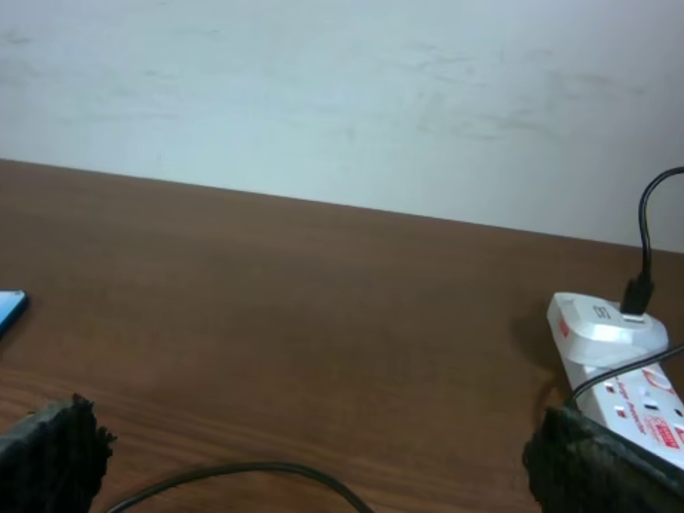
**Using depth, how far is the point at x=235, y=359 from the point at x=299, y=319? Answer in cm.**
7.2 centimetres

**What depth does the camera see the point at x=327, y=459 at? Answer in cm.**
28.4 centimetres

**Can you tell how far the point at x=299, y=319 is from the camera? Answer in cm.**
40.3 centimetres

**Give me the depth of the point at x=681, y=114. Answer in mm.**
525 millimetres

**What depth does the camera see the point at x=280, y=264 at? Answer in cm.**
48.3 centimetres

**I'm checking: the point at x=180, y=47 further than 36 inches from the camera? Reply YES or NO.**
NO

